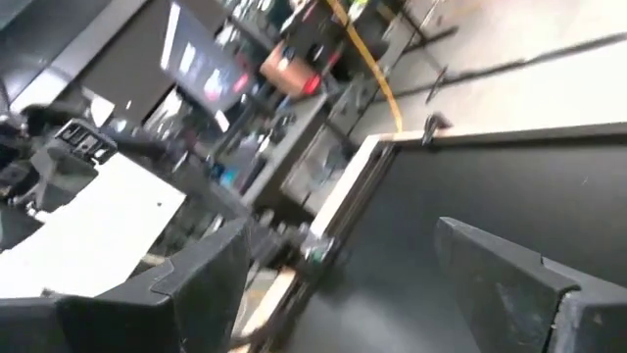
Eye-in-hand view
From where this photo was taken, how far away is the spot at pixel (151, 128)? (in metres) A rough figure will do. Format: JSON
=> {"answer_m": 3.44}
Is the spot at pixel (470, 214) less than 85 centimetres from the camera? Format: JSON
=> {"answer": true}
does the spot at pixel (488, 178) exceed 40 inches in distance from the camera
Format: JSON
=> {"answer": false}
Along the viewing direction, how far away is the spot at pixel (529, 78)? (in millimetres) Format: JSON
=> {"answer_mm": 1855}
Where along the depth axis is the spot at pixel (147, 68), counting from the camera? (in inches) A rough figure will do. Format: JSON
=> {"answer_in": 130}
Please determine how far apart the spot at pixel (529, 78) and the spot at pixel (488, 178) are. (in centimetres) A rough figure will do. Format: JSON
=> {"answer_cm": 173}
